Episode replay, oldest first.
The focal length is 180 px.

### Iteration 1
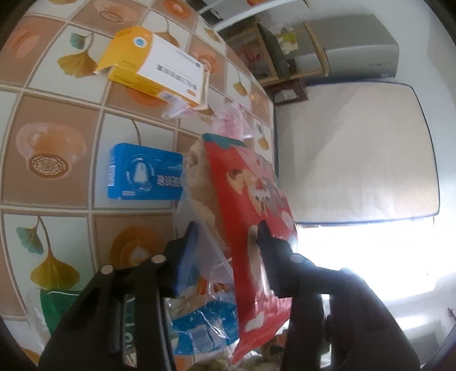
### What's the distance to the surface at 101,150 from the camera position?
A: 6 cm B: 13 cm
B


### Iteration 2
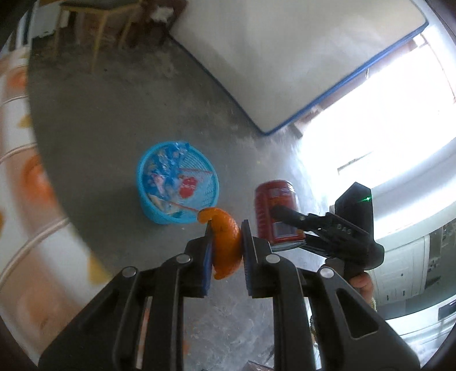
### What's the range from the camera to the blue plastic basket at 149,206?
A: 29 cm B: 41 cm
B

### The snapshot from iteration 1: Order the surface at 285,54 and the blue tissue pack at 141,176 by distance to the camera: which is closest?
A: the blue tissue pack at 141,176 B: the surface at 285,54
A


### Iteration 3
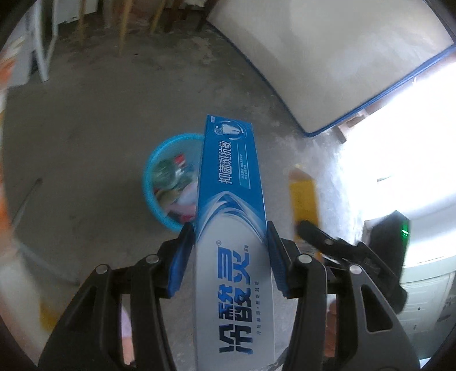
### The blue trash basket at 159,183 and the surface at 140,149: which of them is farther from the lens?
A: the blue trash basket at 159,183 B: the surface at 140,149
B

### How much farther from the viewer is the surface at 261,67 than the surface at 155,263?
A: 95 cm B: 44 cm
A

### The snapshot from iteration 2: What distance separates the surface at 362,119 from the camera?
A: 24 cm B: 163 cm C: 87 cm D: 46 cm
B

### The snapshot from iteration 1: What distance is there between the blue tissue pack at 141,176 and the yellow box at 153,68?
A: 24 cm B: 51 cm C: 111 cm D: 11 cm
D


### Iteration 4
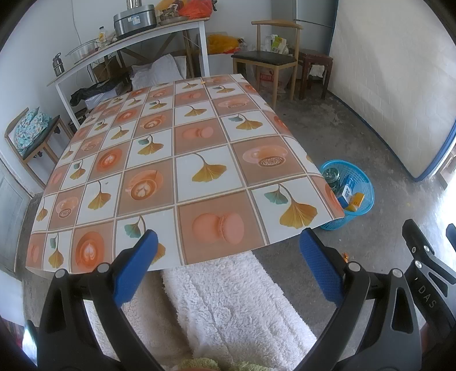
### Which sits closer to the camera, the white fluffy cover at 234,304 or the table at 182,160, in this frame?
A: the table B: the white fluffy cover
B

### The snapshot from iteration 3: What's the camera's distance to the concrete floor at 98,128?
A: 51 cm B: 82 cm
A

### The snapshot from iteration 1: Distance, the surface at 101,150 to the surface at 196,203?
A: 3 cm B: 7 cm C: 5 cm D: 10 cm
D

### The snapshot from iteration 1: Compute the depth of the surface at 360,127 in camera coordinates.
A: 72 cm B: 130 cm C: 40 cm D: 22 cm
B

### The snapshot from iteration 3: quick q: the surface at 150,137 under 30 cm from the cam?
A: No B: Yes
A

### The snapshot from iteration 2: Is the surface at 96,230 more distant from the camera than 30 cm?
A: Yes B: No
A

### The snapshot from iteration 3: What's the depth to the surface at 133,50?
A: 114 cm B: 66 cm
B

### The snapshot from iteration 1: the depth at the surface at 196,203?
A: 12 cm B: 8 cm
A

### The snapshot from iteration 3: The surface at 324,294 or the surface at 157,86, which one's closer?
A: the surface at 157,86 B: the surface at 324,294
B

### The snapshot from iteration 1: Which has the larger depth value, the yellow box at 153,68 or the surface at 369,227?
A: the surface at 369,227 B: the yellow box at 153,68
A

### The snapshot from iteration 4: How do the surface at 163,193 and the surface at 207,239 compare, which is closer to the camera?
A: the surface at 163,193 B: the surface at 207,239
B

